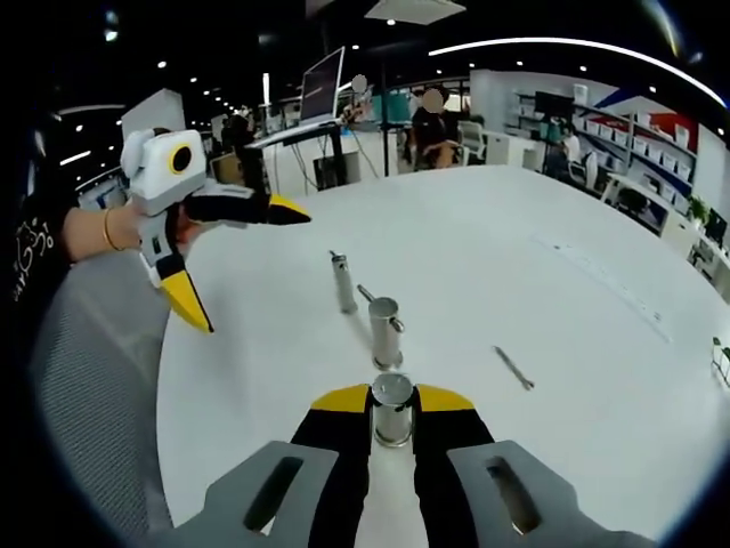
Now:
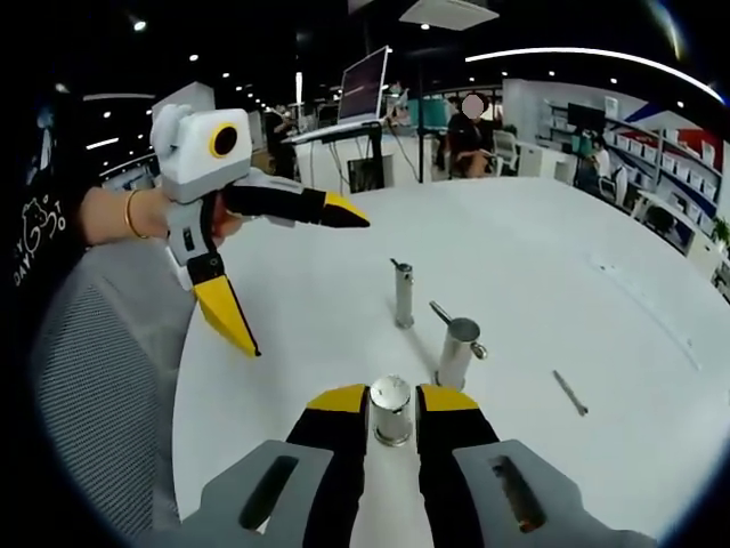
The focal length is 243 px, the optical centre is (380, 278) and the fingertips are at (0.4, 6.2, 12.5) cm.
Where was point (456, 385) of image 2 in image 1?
[393, 362]
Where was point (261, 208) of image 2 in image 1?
[217, 214]
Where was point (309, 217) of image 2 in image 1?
[258, 218]
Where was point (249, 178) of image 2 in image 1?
[204, 189]
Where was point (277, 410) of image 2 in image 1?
[243, 396]
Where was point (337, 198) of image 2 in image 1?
[281, 198]
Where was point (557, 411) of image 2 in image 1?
[499, 385]
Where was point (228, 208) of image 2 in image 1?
[190, 216]
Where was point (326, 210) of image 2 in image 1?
[271, 210]
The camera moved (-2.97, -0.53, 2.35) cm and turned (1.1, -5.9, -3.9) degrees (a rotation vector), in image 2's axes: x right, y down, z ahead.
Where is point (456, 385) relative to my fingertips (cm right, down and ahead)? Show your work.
Same point in image 1: (393, 362)
Lens distortion: too large to triangulate
Estimated depth ~ 15.4 cm
Right of the camera ~ 5.4 cm
Down from the camera ~ 7.6 cm
From the fingertips = (right, down, depth) - fingertips = (5.4, 7.6, 15.4) - (0.4, 6.2, 12.5) = (5.0, 1.4, 2.9) cm
If I closed now, would that point be between the fingertips? no
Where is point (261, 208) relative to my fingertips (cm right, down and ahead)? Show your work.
Same point in image 1: (217, 214)
Lens distortion: too large to triangulate
Estimated depth ~ 18.8 cm
Right of the camera ~ -10.4 cm
Down from the camera ~ -6.1 cm
From the fingertips = (right, down, depth) - fingertips = (-10.4, -6.1, 18.8) - (0.4, 6.2, 12.5) = (-10.8, -12.3, 6.3) cm
If I closed now, would that point be between the fingertips? no
